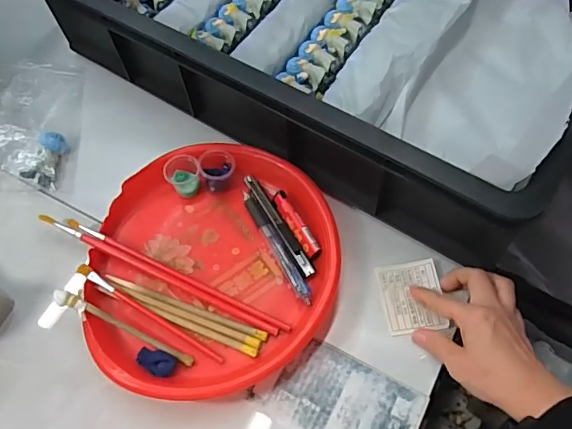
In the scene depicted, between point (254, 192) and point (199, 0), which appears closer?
point (254, 192)

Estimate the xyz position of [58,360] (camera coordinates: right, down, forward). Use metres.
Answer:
(-0.211, 0.136, 0.455)

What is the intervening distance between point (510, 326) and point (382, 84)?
0.28 meters

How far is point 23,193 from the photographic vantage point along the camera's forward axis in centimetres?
55.1

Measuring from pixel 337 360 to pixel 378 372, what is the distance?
3.7 cm

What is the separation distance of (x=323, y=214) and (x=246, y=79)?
14.8cm

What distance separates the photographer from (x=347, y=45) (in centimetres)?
58.8

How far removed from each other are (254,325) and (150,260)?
0.412 feet

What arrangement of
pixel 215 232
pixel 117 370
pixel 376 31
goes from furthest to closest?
pixel 376 31 > pixel 215 232 > pixel 117 370

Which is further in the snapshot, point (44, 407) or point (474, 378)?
point (44, 407)

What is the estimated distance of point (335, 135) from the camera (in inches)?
16.77

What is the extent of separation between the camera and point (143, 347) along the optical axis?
441mm

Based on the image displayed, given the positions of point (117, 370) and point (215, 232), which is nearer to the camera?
point (117, 370)

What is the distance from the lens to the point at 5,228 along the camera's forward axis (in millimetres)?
530

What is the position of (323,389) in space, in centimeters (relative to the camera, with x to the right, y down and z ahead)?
(3.3, 15.3, 43.0)

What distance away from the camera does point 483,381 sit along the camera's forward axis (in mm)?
376

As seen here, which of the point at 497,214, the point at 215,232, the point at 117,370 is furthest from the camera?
the point at 215,232

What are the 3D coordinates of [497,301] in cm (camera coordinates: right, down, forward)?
(17.9, 7.4, 41.3)

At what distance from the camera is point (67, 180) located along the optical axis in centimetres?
55.4

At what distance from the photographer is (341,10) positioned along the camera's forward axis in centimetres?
61.5

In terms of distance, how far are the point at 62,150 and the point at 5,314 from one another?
191 mm

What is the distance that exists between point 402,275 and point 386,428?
13.9cm

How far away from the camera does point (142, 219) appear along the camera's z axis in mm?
510
